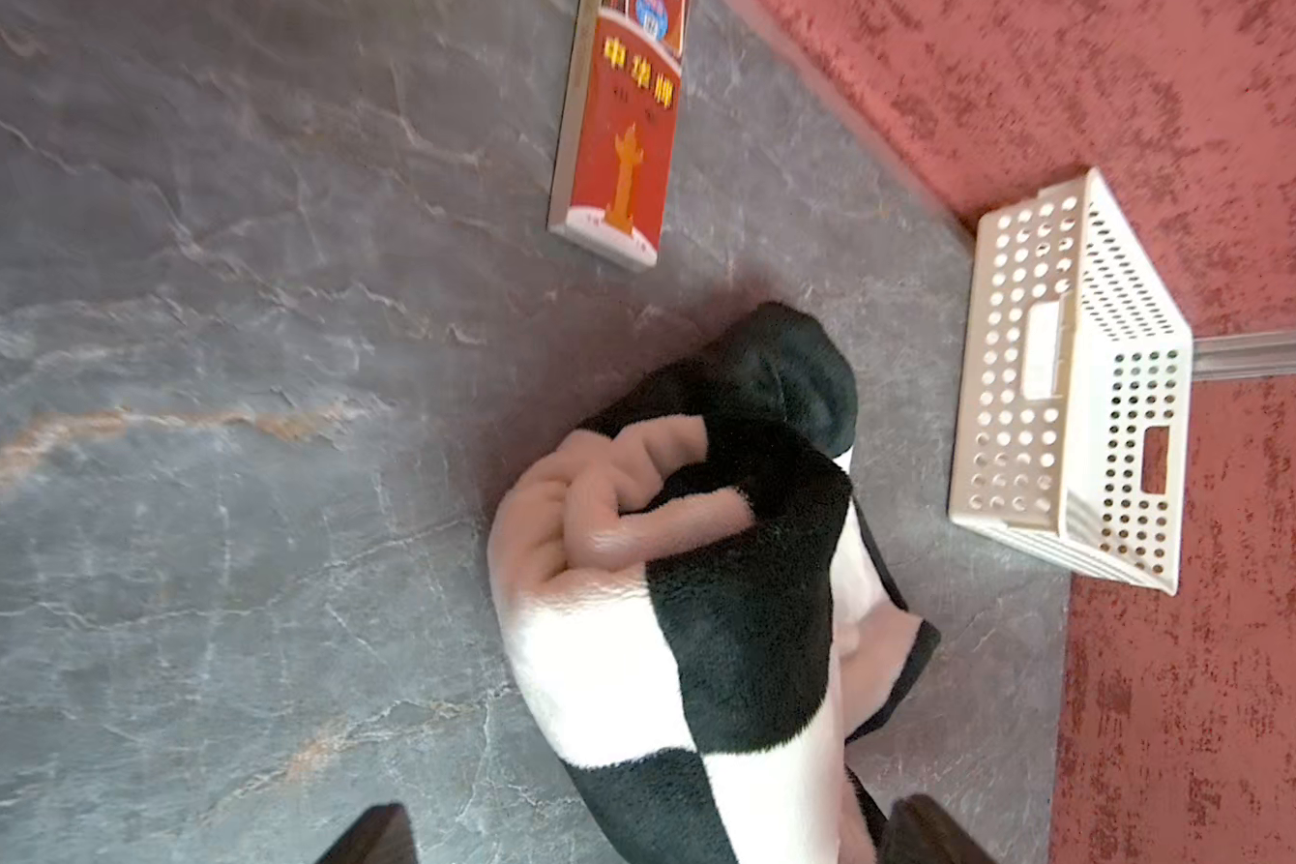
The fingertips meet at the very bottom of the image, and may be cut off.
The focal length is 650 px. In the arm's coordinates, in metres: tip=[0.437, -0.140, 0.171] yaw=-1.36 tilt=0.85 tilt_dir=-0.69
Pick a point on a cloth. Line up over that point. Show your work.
Cloth: at (711, 633)
Where the gripper would land: (330, 634)
Gap right in the picture ≈ 0.070 m
Gap up in the picture ≈ 0.007 m
Picture right, in the arm's axes = (cos(yaw), sin(yaw)) = (cos(-1.36), sin(-1.36)) = (0.209, -0.978)
Picture up, in the arm's axes = (-sin(yaw), cos(yaw)) = (0.978, 0.209)
Move = gap right × picture right + gap up × picture up = 0.070 × (0.209, -0.978) + 0.007 × (0.978, 0.209) = (0.021, -0.067) m
New position = tip + move = (0.437, -0.140) + (0.021, -0.067) = (0.458, -0.207) m
Length of the move = √(0.021² + (-0.067)²) = 0.070 m
Lined up to begin with (within 0.02 m)? 0.070 ≥ 0.02, so no
